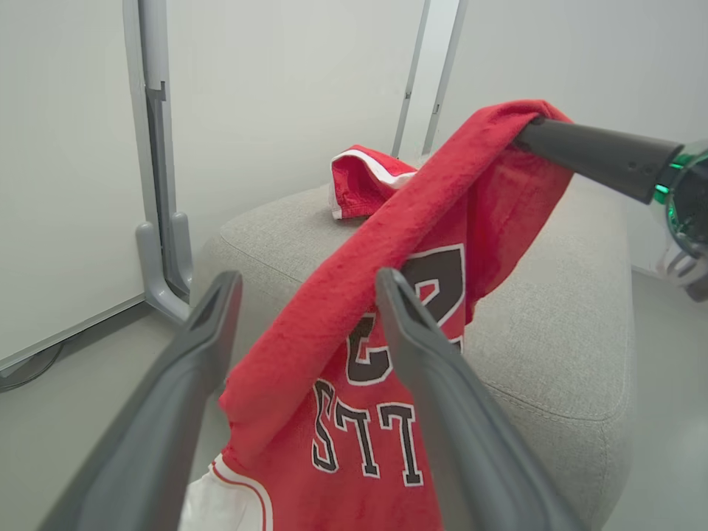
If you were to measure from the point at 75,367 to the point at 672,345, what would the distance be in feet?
4.625

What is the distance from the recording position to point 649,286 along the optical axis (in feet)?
4.070

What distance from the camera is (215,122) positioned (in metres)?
0.724

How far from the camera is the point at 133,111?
572mm

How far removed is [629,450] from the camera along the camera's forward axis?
0.328m

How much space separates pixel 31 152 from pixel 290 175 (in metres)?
0.629

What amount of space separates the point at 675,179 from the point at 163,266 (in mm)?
827

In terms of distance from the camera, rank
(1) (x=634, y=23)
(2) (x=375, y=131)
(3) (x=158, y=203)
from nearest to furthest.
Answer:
(3) (x=158, y=203) < (1) (x=634, y=23) < (2) (x=375, y=131)

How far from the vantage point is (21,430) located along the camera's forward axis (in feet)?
1.696

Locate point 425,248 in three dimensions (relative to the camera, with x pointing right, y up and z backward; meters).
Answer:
(0.038, 0.009, -0.198)

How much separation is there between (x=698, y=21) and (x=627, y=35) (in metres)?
0.148

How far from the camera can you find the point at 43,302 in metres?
0.558

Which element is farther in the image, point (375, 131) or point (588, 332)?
point (375, 131)

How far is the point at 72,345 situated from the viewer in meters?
0.678

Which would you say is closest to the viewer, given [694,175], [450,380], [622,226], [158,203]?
[450,380]

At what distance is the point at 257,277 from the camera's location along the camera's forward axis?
44.0cm

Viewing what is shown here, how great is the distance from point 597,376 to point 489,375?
0.102m

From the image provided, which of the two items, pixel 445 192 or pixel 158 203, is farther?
pixel 158 203

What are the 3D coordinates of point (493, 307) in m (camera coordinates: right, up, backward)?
(0.144, -0.043, -0.386)

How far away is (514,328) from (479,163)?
24.7 centimetres

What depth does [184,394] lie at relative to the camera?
0.066m

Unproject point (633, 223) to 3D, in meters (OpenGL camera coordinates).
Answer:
(0.911, 0.140, -1.232)
